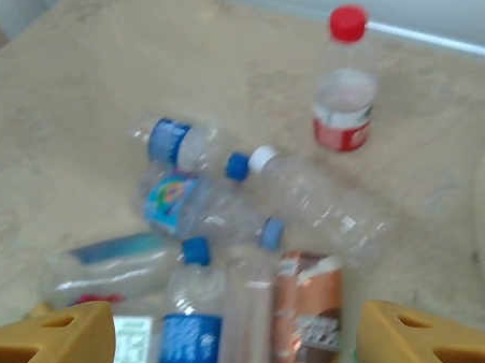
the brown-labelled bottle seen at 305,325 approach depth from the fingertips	17.4 cm
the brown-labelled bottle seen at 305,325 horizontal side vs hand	right
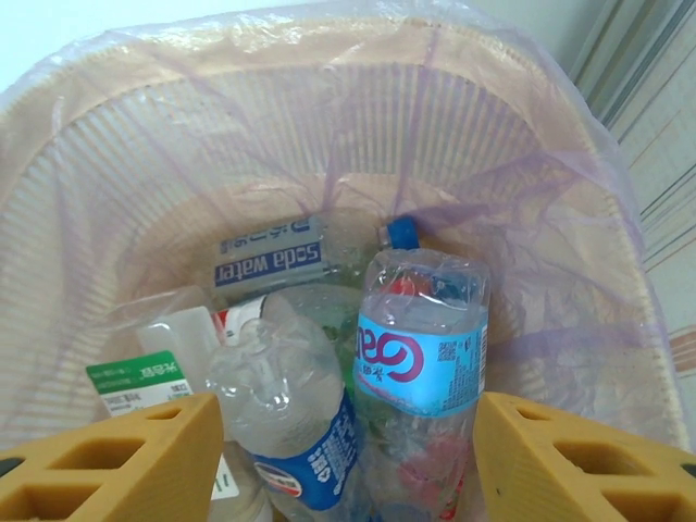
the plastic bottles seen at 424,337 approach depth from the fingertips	7.8 cm
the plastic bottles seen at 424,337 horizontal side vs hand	right
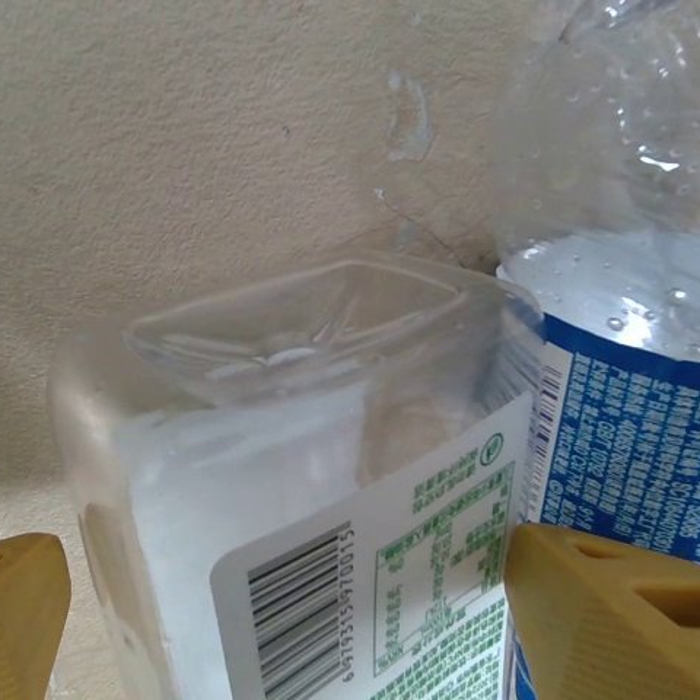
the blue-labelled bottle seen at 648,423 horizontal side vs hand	right
